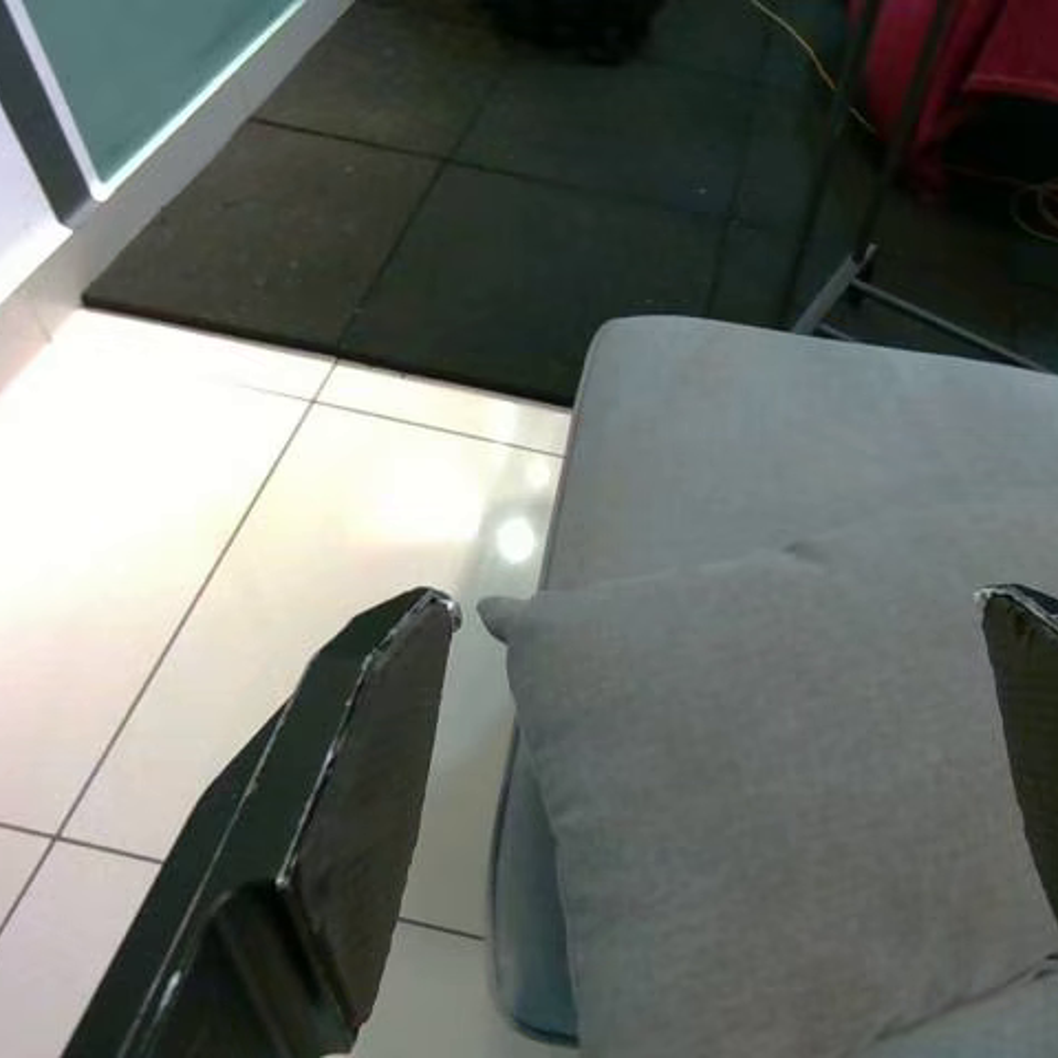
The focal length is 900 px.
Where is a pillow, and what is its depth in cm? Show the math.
Position in the image: (765, 732)
Opposite edges: (869, 520), (972, 996)
Span in pixels = √((972 - 869)² + (996 - 520)²) = 487 px
Actual span ≈ 23.8 cm
Distance = focal length · actual span / span in pixels = 900 · 23.8 / 487 = 44.0 cm
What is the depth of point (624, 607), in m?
0.447
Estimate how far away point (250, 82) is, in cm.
137.3
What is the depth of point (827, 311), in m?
1.083
